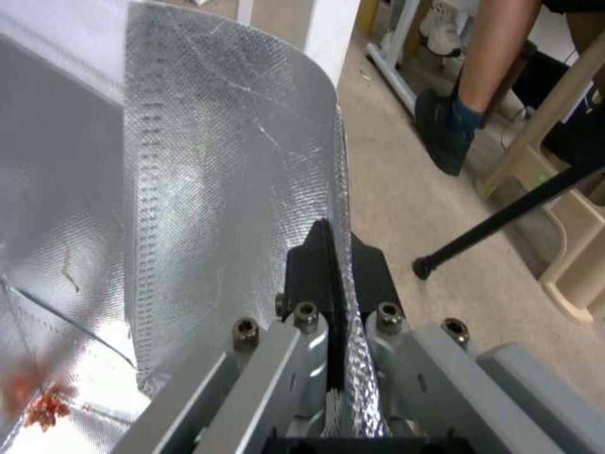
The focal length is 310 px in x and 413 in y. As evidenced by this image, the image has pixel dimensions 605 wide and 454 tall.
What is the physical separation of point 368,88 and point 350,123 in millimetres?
291

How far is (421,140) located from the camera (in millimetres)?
907

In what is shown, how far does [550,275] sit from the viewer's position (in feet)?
2.012

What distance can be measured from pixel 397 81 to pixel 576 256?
713mm

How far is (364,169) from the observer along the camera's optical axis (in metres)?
0.673

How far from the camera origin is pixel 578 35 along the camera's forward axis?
2.520ft

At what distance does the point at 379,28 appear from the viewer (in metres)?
1.726

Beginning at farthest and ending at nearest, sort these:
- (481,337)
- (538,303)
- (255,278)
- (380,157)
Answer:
1. (380,157)
2. (538,303)
3. (481,337)
4. (255,278)

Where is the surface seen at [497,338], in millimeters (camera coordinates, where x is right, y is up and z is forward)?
(297, -128, 473)

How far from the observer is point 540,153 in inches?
28.70

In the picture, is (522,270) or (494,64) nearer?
(522,270)

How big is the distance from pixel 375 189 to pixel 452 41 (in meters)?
0.991

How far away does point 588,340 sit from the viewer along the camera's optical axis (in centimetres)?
54.7

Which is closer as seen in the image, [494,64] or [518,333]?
[518,333]

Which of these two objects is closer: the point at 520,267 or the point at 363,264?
the point at 363,264

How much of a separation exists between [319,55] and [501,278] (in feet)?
1.796

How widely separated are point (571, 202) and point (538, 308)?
220mm

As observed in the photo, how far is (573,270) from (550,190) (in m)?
0.370

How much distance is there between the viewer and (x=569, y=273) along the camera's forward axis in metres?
0.615

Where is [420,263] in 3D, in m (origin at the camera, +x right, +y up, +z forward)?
(0.187, -0.043, 0.500)

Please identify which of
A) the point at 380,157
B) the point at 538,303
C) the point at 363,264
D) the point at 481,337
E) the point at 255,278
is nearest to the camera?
the point at 363,264

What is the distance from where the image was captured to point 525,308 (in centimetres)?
54.6

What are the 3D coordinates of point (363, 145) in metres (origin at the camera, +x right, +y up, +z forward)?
(0.144, 0.153, 0.755)
